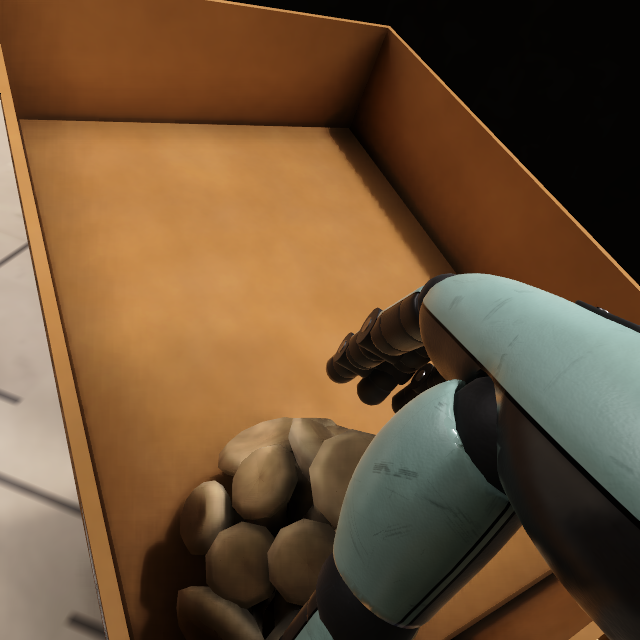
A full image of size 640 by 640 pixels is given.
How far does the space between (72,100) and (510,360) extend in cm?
37.4

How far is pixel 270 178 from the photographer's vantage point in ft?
1.265

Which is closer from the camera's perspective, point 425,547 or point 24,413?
point 425,547

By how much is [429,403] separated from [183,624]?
136 mm

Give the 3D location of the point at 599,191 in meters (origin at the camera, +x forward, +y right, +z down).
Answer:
(0.611, 0.345, -0.159)

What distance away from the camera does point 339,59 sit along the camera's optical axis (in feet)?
1.359

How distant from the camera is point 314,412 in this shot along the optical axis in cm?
26.9

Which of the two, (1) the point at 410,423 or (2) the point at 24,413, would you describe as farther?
(2) the point at 24,413

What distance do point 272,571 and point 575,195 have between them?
0.620 m

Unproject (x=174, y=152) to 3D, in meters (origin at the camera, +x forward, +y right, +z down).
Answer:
(0.369, -0.108, -0.125)

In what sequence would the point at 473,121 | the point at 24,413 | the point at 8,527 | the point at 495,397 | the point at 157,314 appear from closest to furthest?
the point at 495,397 < the point at 157,314 < the point at 473,121 < the point at 8,527 < the point at 24,413

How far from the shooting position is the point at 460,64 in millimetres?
569

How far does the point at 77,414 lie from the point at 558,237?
0.944ft

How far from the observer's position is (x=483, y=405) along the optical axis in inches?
3.35

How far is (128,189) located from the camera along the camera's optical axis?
13.01 inches

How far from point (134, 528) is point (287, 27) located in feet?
1.161

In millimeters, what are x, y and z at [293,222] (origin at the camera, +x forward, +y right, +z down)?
(361, -19, -71)

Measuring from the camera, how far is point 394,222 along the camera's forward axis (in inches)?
15.74

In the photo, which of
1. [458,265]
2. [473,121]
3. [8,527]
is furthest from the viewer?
[8,527]

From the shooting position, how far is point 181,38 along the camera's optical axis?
0.348 m

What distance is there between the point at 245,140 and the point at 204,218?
10.8cm

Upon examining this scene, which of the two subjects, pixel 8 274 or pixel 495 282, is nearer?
pixel 495 282

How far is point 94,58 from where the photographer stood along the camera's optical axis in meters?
0.334
